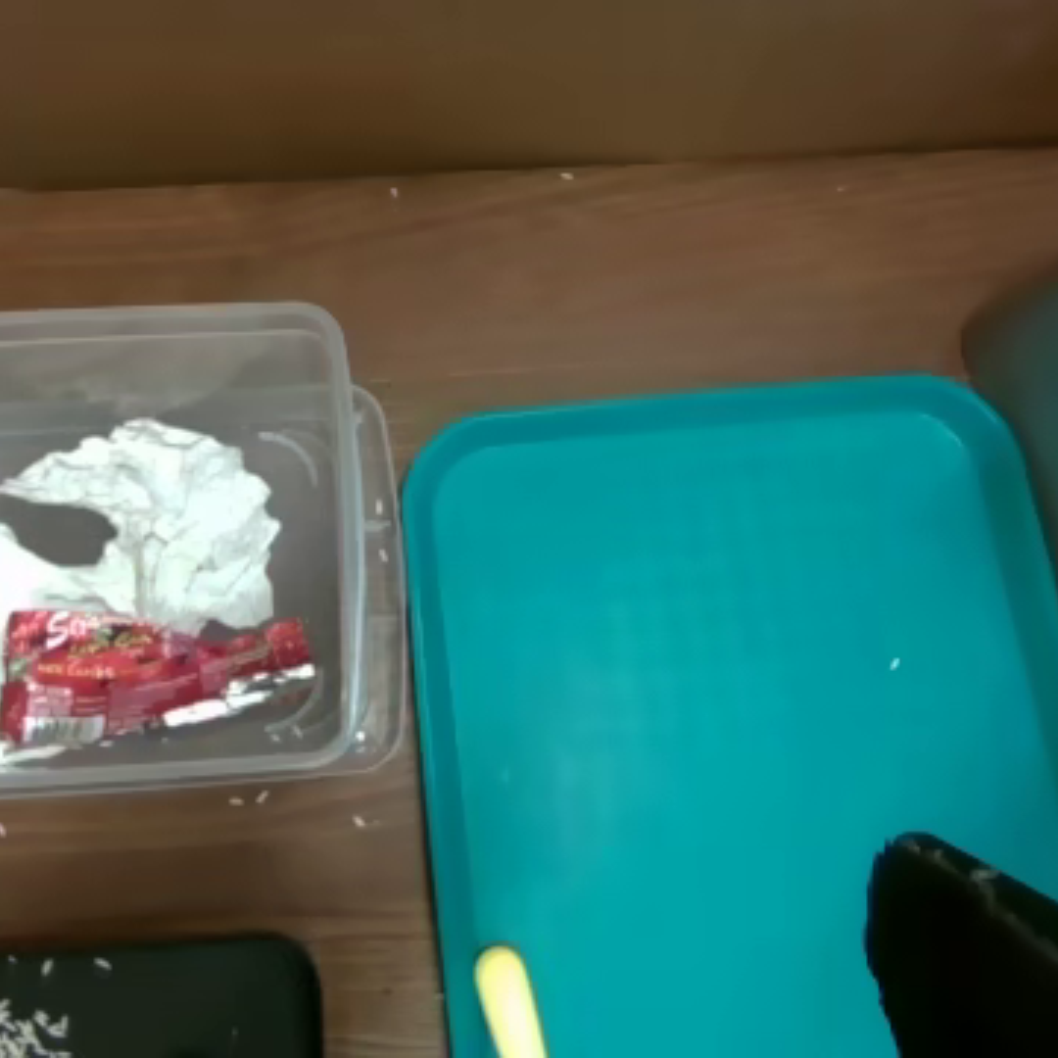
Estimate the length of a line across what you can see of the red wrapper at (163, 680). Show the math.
Actual size ≈ 13.0 cm
Edge pixels: (4, 680), (304, 680)
Size in the image = 304 − 4 = 300 px
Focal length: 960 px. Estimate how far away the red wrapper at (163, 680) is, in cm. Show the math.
Depth = focal length × actual size / size in the image = 960 × 13.0 / 300 = 41.6 cm
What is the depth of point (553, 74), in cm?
45.8
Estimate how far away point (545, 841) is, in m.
0.43
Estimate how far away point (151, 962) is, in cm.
41.8
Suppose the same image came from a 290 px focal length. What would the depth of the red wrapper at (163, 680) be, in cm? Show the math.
Depth = focal length × actual size / size in the image = 290 × 13.0 / 300 = 12.6 cm
